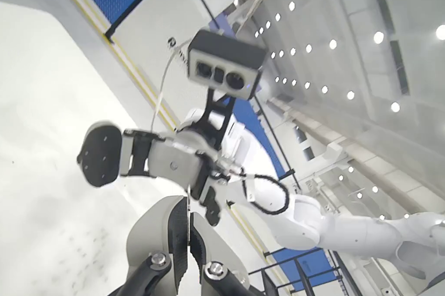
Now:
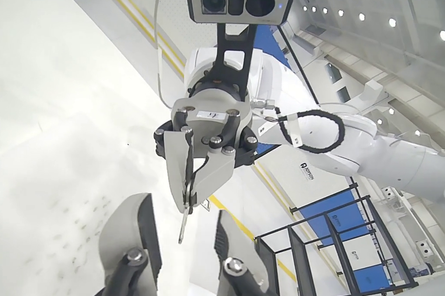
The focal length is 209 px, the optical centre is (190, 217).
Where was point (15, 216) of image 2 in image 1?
[29, 240]
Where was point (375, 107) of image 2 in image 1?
[336, 165]
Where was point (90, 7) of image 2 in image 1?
[92, 57]
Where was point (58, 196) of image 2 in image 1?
[65, 226]
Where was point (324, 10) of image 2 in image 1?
[293, 82]
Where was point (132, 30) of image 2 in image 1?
[128, 82]
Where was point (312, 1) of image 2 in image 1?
[283, 73]
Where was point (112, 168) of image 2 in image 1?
[111, 204]
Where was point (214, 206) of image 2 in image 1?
hidden
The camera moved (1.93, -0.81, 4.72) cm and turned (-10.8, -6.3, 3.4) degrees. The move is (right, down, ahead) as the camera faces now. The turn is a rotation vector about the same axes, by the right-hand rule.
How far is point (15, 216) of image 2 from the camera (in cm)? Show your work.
Match in image 1: (29, 240)
Lens distortion: too large to triangulate
Estimated depth: about 19.9 cm
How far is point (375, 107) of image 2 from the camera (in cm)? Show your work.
Match in image 1: (336, 165)
Lens distortion: too large to triangulate
Estimated depth: about 442.4 cm
